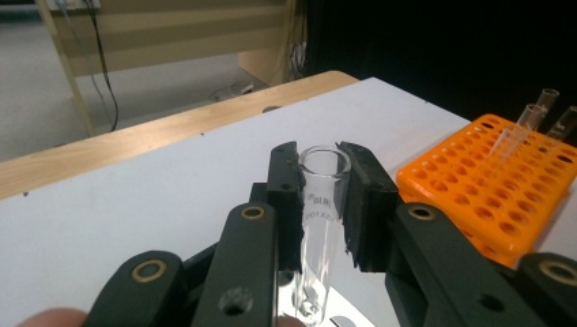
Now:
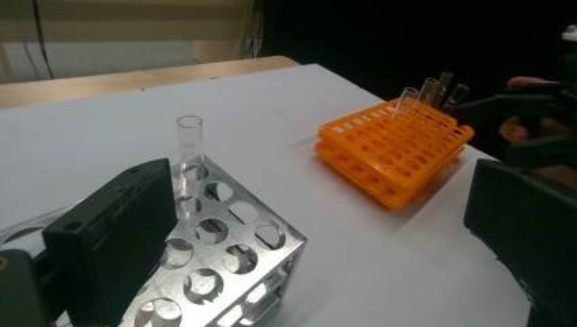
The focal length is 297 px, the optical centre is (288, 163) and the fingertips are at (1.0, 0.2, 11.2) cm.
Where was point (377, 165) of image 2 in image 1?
[476, 223]
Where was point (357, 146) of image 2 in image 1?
[447, 197]
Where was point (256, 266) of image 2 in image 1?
out of view
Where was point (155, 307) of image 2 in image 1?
out of view
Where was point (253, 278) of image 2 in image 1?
out of view
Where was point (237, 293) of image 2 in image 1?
out of view
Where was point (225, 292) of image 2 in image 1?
out of view
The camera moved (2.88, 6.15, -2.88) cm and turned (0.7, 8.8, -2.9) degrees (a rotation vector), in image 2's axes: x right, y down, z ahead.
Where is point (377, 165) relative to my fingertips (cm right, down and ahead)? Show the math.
In image 1: (476, 223)
Lens distortion: small
Without the rotation = (476, 223) rotated by (-0.7, -8.8, 2.9) degrees = (415, 230)
Shift in y = 230 - 165 = 65 px
Pixels from centre = 230 - 163 = 67 px
Depth = (focal length · move down - pixels from centre · move ahead) / shift = (297 · 6.15 - 67 · (-2.88)) / 65 = (1826.55 - (-192.96)) / 65 = 2019.51 / 65 = 31.1 cm
Right of the camera = (x - centre x) · depth / focal length = (377 - 288) · 31.1 / 297 = 9.3 cm
Down from the camera = (y - centre y) · depth / focal length = (165 - 163) · 31.1 / 297 = 0.2 cm
From the fingertips = (right, down, depth) - fingertips = (9.3, 0.2, 31.1) - (1.0, 0.2, 11.2) = (8.3, 0.0, 19.9) cm
Is that point where the fingertips would close? no
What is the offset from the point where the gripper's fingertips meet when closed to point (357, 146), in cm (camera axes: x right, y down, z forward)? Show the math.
In image 1: (447, 197)
Lens distortion: small
Without the rotation = (447, 197) rotated by (-0.7, -8.8, 2.9) degrees = (391, 205)
Shift in y = 205 - 146 = 59 px
Pixels from centre = 205 - 163 = 42 px
Depth = (focal length · move down - pixels from centre · move ahead) / shift = (297 · 6.15 - 42 · (-2.88)) / 59 = (1826.55 - (-120.96)) / 59 = 1947.51 / 59 = 33.0 cm
Right of the camera = (x - centre x) · depth / focal length = (357 - 288) · 33.0 / 297 = 7.7 cm
Down from the camera = (y - centre y) · depth / focal length = (146 - 163) · 33.0 / 297 = -1.9 cm
From the fingertips = (right, down, depth) - fingertips = (7.7, -1.9, 33.0) - (1.0, 0.2, 11.2) = (6.7, -2.1, 21.8) cm
Is that point where the fingertips would close? no
